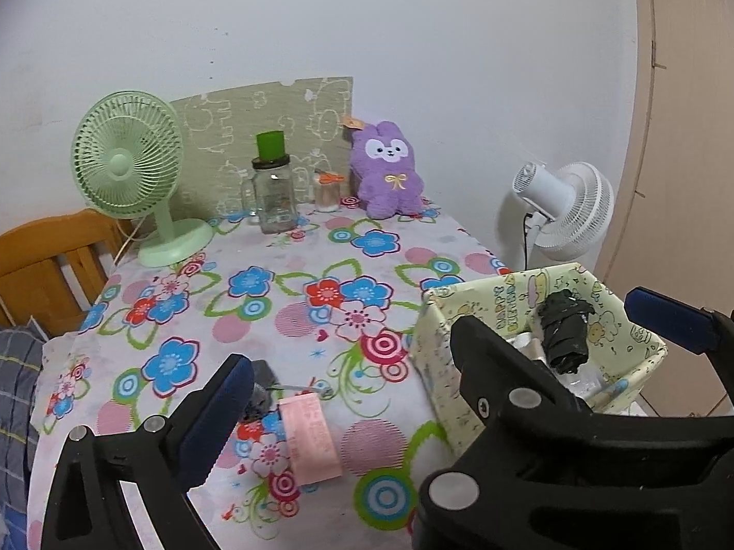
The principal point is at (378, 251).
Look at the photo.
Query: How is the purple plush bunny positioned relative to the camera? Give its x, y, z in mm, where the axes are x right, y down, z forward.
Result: (-4, -217, 613)
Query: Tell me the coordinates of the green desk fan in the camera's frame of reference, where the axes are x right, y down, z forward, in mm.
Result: (-381, -174, 332)
